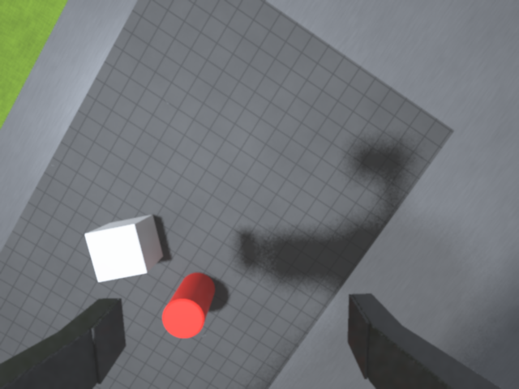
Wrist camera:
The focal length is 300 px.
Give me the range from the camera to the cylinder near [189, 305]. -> Approx. 8.7 in.
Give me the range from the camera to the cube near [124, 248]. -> Approx. 9.0 in.
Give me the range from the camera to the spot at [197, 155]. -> Approx. 10.1 in.
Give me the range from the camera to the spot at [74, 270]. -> Approx. 10.7 in.
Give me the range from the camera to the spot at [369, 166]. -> Approx. 10.1 in.
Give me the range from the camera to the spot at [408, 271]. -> Approx. 10.6 in.
